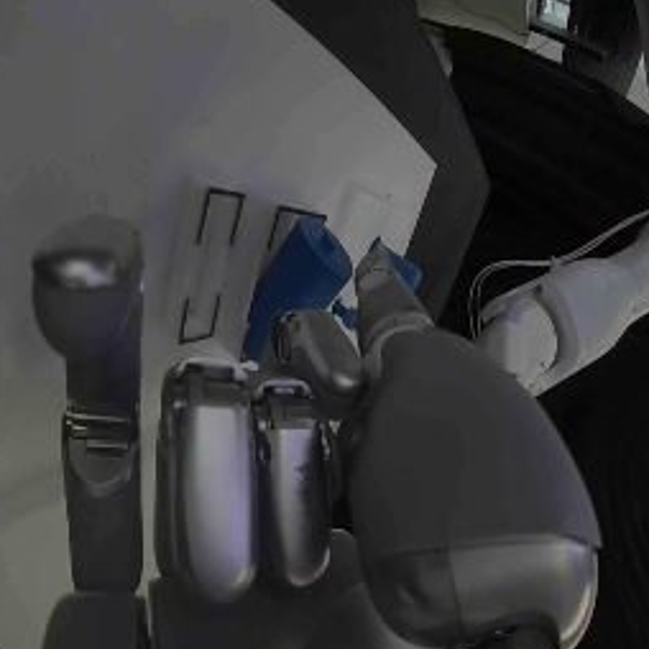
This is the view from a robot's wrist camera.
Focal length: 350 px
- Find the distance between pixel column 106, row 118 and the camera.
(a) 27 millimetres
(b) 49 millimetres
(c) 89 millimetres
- (c)
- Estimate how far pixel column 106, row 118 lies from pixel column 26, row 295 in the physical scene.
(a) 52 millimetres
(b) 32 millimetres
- (a)
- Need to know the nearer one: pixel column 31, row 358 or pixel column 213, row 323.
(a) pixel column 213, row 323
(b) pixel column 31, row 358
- (b)
